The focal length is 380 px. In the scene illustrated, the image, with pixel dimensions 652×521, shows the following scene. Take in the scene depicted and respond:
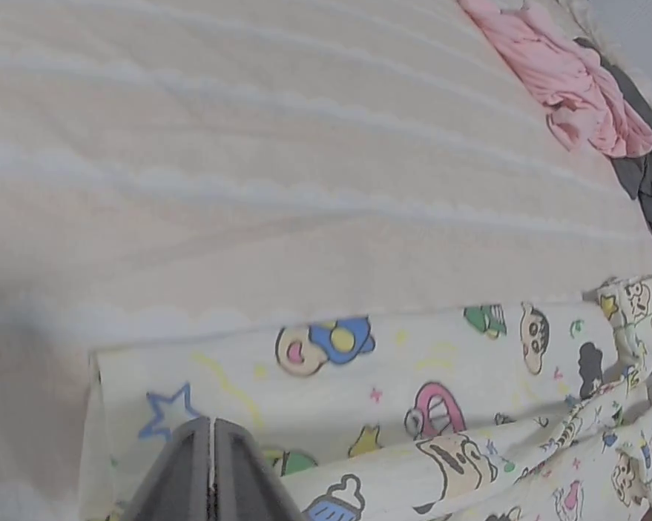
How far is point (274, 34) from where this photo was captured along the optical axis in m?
0.282

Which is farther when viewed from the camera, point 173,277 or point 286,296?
point 286,296

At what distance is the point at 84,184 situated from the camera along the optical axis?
161mm

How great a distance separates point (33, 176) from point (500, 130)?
1.434 feet

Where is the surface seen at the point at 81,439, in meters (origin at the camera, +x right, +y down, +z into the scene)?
(-0.090, 0.073, 0.123)

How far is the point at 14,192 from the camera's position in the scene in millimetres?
140

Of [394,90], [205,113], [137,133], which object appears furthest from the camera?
[394,90]

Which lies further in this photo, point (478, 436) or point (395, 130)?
point (395, 130)

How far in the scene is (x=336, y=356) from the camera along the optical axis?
0.631ft

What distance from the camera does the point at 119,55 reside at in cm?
19.9

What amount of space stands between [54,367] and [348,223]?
0.178 meters

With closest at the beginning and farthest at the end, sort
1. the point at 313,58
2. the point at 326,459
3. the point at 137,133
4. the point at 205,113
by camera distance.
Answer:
the point at 326,459 < the point at 137,133 < the point at 205,113 < the point at 313,58

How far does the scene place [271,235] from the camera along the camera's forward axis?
0.207m

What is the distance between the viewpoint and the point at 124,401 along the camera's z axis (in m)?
0.125

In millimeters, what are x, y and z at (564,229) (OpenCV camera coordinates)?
(257, -28, 400)

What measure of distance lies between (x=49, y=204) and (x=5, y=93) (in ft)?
0.269

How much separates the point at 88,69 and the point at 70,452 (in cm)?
21.0

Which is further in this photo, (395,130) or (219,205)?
(395,130)

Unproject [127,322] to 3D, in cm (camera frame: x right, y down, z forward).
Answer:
(-8.4, 2.8, 15.0)

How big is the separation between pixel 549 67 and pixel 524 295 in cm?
40.8

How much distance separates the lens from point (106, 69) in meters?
0.190

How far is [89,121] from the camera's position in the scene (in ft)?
0.569

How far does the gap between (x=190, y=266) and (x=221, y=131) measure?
90mm
